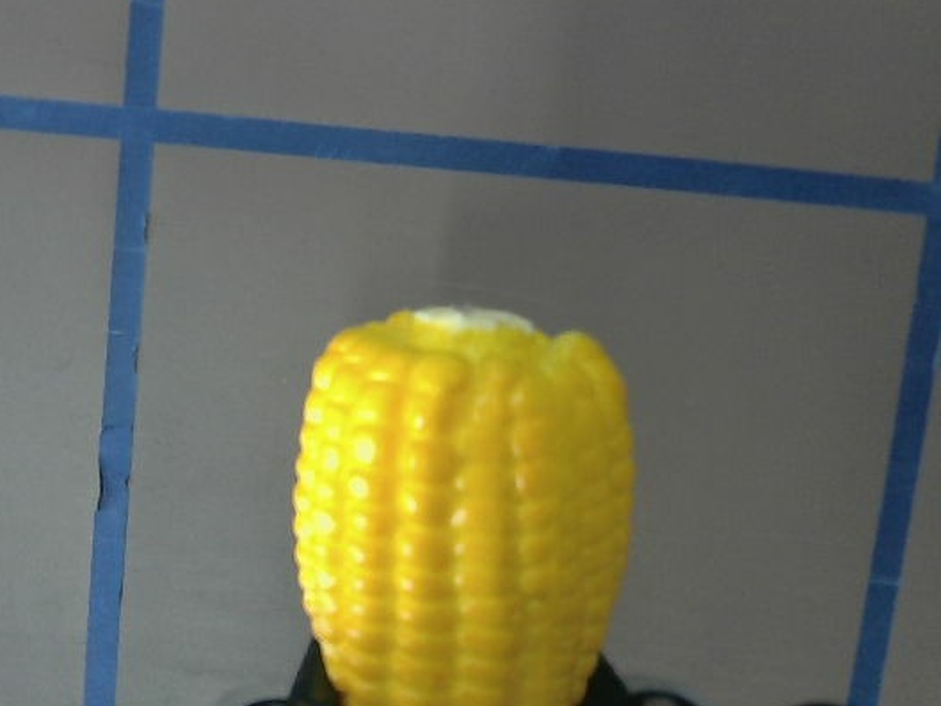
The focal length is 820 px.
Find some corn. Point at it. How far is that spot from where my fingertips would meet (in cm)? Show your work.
Where the fingertips would meet: at (440, 643), depth ≈ 16.0 cm
Corn: at (465, 491), depth ≈ 10.8 cm
Forward = object depth − fingertip depth = 10.8 − 16.0 = -5.2 cm
Right of the fingertips ≈ -0.1 cm
Down from the fingertips ≈ -3.9 cm
Distance = √(forward² + right² + down²) = √((-5.2)² + (-0.1)² + (-3.9)²) = 6.5 cm
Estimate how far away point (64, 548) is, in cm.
25.8
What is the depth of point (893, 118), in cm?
23.7
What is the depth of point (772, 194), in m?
0.241
